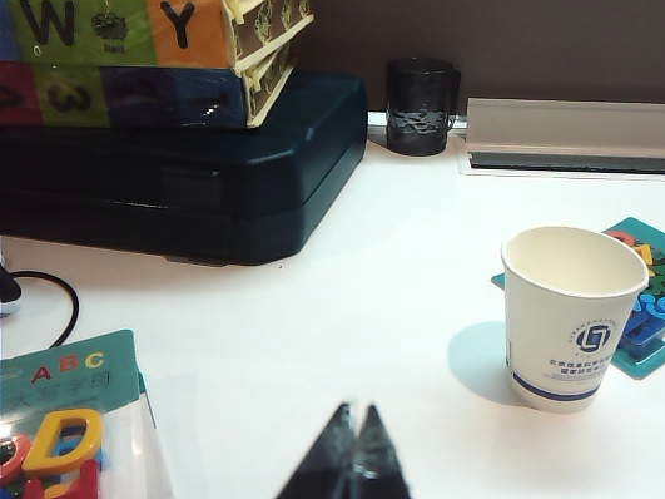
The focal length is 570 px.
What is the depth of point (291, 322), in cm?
38.0
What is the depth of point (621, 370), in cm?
35.0
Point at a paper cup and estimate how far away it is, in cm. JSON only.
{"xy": [571, 316], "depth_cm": 28.1}
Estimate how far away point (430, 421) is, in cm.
30.9
